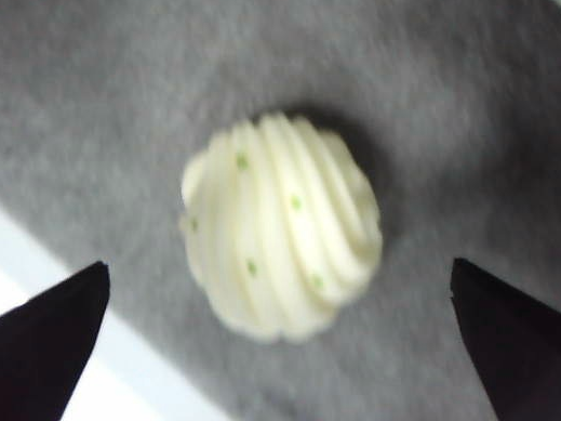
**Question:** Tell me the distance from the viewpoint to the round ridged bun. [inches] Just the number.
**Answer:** 4.6

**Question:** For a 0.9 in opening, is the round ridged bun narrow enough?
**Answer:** no

